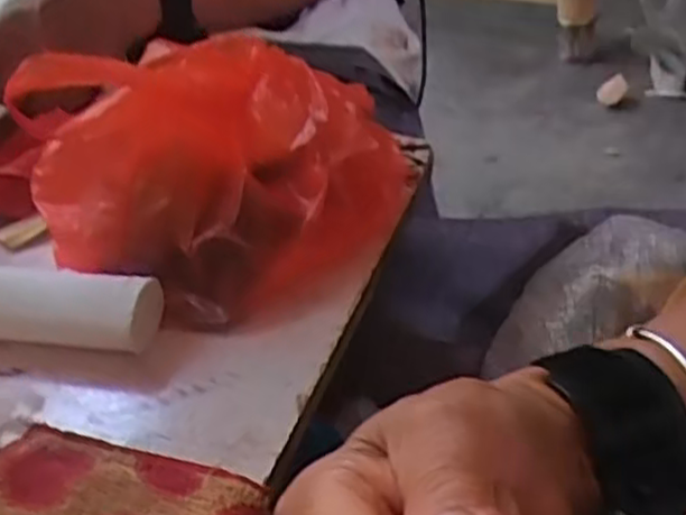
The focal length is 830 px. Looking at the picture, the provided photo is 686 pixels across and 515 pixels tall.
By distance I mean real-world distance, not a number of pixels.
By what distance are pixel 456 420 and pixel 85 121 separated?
0.896 ft

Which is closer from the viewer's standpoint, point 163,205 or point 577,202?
point 163,205

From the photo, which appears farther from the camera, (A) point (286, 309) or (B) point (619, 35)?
(B) point (619, 35)

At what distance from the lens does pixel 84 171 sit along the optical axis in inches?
16.38

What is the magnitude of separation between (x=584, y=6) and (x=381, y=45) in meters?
0.731

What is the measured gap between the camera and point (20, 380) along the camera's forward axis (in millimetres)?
393

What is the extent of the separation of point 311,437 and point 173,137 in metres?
0.229

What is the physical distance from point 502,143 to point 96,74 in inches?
38.13

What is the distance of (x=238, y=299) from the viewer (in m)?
0.407

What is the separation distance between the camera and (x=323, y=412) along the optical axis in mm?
568

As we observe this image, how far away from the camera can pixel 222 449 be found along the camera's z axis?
0.353m

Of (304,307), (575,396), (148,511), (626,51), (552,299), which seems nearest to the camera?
(575,396)

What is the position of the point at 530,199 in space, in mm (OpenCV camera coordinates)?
(280, -87, 1239)

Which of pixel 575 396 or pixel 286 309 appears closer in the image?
pixel 575 396

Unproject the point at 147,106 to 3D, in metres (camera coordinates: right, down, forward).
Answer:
(-0.100, -0.077, 0.428)

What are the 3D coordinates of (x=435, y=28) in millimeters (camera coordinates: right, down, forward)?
(168, -415, 1520)

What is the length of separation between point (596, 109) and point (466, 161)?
23.0cm

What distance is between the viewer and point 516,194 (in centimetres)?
121.5

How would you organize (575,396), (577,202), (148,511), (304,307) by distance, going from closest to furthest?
(575,396), (148,511), (304,307), (577,202)

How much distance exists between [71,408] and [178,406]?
0.048 m

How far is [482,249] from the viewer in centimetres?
69.7

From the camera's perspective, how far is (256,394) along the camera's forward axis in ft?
1.237

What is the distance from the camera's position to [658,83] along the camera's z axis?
1380 mm
